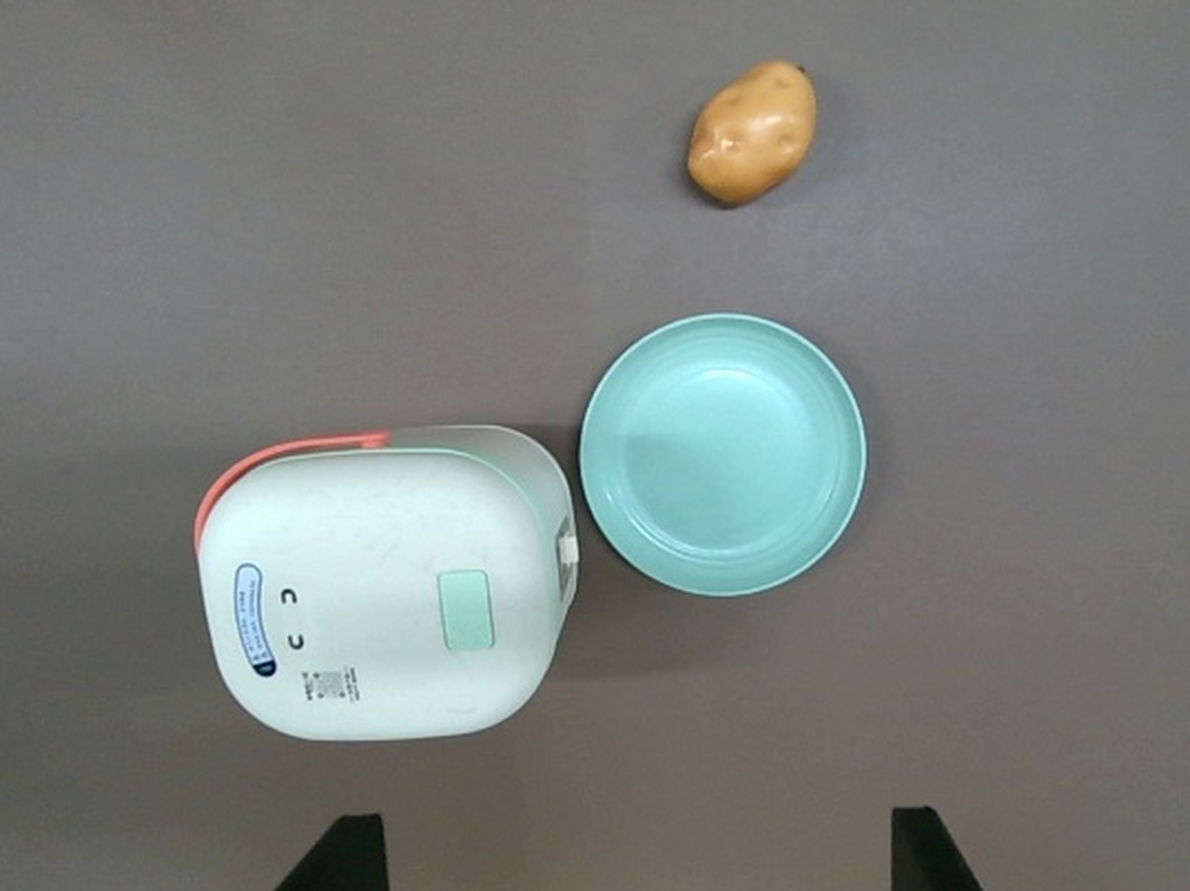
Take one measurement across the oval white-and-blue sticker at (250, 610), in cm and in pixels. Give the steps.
True size ≈ 6.2 cm
Edge pixels: (243, 563), (260, 675)
Apparent size = √((260 - 243)² + (675 - 563)²) = 113 px
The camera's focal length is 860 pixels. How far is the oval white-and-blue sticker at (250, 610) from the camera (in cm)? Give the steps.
Depth = focal length × true size / apparent size = 860 × 6.2 / 113 = 47.2 cm
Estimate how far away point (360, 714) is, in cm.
46.4
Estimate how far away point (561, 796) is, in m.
0.68
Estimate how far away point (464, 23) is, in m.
0.56
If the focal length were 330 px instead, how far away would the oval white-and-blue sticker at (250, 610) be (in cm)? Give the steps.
Depth = focal length × true size / apparent size = 330 × 6.2 / 113 = 18.1 cm
